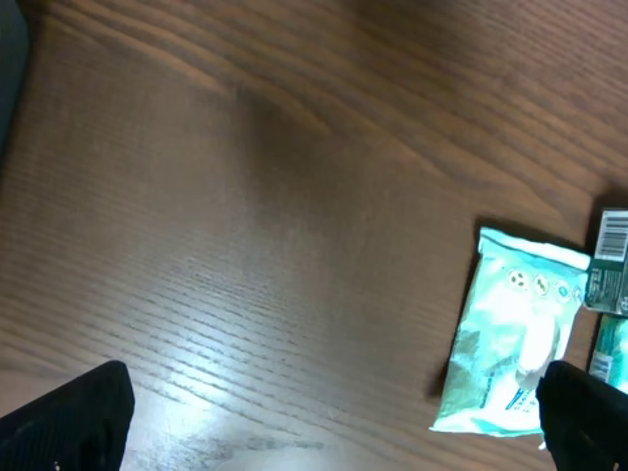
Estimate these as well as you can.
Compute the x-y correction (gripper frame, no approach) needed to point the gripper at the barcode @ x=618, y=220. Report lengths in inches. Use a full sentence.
Aligning the claw with the barcode @ x=618, y=220 in the tool frame takes 6.9 inches to the right and 1.3 inches down.
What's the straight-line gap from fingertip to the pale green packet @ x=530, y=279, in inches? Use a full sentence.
Distance from the claw tips to the pale green packet @ x=530, y=279 is estimated at 7.4 inches.
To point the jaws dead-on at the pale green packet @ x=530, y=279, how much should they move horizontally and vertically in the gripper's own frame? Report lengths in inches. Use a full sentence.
The sideways and vertical offset from the gripper's axis to the pale green packet @ x=530, y=279 is 4.5 inches to the right and 2.3 inches down.
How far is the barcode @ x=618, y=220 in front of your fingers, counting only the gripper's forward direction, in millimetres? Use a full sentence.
Depth-wise, along the approach, the barcode @ x=618, y=220 lies in front of the fingers by 165 millimetres.
